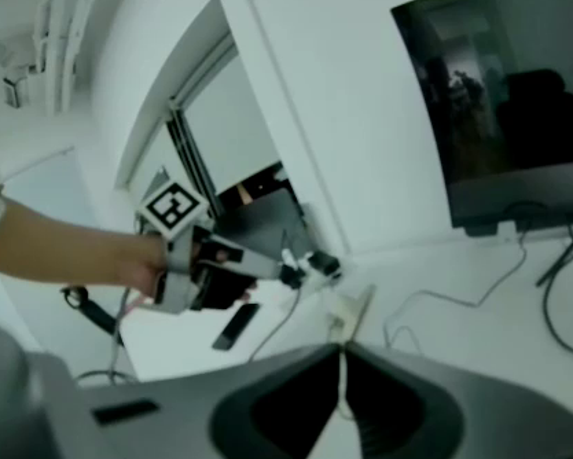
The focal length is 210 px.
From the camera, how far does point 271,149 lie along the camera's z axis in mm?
902

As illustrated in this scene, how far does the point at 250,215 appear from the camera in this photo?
0.737 metres

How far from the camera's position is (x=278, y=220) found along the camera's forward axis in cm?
67.0

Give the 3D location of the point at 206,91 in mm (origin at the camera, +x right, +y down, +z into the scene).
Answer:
(-442, -707, 996)

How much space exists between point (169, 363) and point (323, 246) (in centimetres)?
60.5

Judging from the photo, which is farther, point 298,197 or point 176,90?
point 176,90

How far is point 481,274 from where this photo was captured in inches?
10.36

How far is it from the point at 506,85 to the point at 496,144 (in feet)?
0.281

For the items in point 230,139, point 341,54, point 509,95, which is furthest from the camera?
point 230,139

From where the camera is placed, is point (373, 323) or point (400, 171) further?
point (400, 171)

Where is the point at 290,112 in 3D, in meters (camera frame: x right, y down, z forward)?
(-0.001, -0.343, 0.577)

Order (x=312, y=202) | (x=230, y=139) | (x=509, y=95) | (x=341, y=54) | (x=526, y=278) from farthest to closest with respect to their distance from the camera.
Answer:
(x=230, y=139)
(x=312, y=202)
(x=341, y=54)
(x=526, y=278)
(x=509, y=95)

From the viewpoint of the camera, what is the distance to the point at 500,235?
0.945ft

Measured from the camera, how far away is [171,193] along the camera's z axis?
0.836ft

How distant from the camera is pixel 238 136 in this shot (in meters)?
0.988

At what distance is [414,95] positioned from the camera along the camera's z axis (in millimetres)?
386

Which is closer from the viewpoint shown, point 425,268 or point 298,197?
point 425,268

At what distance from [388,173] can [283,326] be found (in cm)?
46.8

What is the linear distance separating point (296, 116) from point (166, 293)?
56.1 centimetres

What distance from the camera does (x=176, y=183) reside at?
0.860 ft

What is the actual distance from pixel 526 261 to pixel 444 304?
0.194 m

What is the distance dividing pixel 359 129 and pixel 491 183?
36.8 cm

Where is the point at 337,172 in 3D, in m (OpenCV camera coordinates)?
(0.145, -0.171, 0.592)
